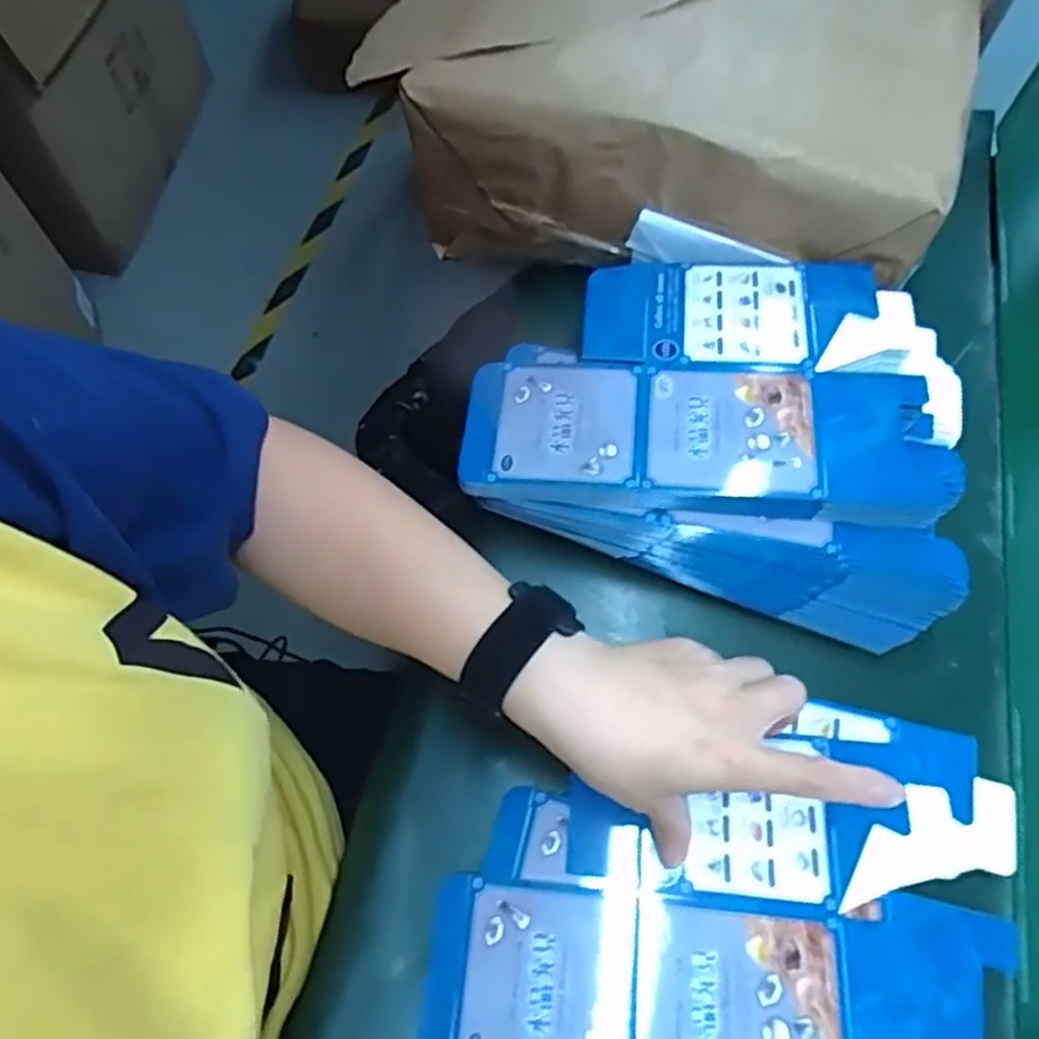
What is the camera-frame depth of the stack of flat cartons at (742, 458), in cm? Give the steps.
Edge pixels: (457, 464), (964, 464)
Physical size across the view ≈ 28.9 cm
Size in pixels = 964 − 457 = 507 px
Focal length ≈ 740 px
Distance from the camera = focal length × physical size ÷ size in pixels = 740 × 28.9 ÷ 507 = 42.2 cm
